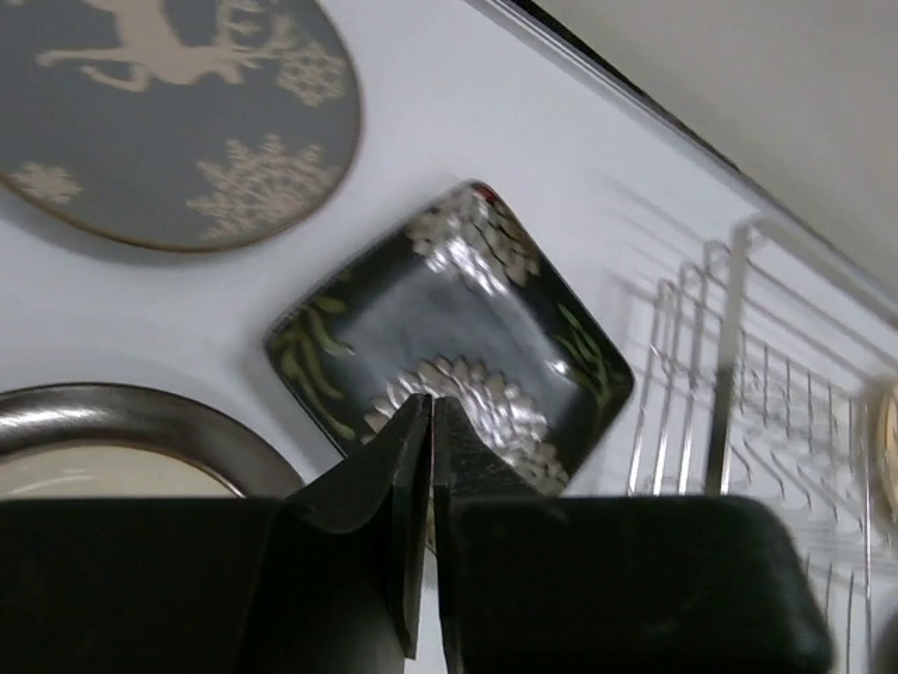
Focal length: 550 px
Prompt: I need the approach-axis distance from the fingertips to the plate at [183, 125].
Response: 0.206 m

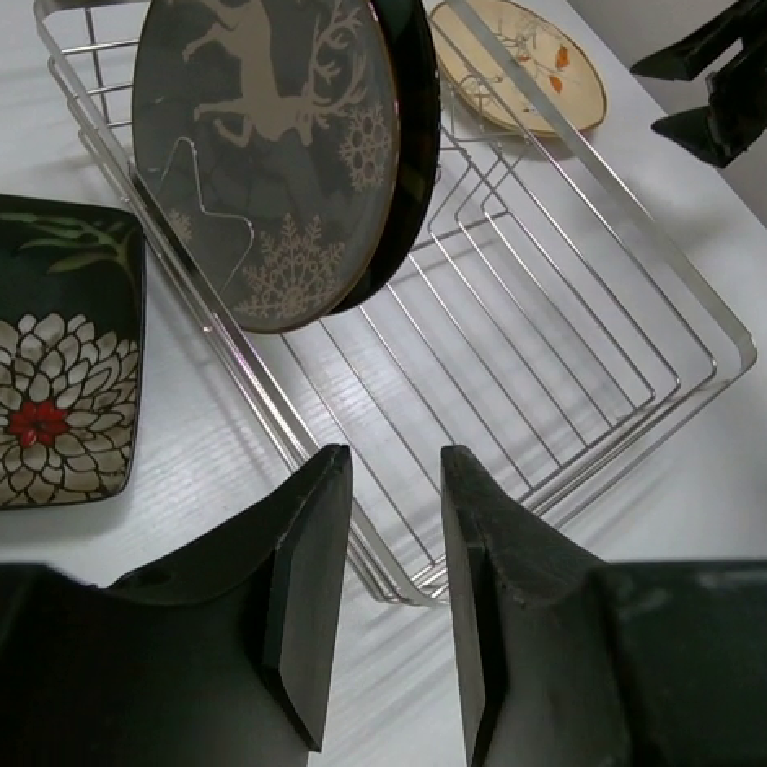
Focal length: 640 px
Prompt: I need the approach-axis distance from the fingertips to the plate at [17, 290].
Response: 0.199 m

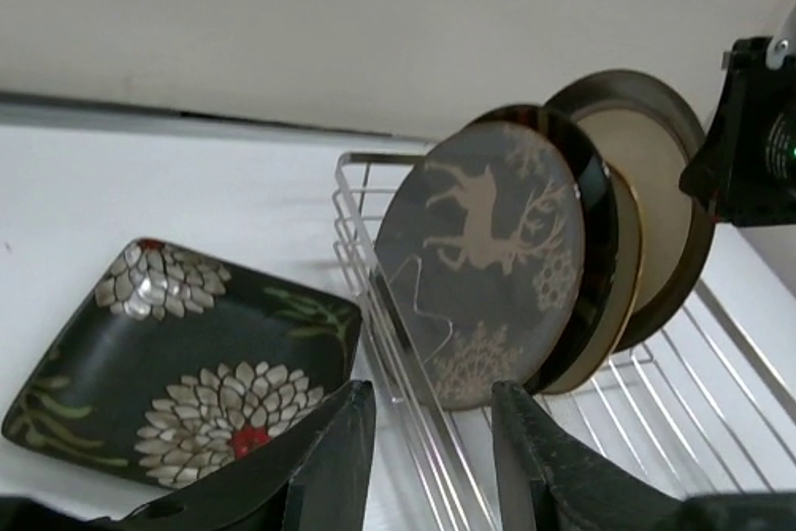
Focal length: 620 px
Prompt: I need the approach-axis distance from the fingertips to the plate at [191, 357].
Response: 0.182 m

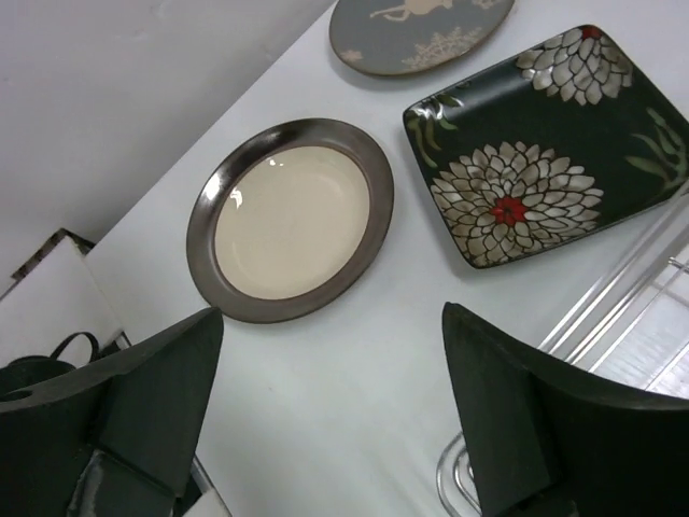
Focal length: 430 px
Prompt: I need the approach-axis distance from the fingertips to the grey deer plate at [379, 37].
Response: 0.434 m

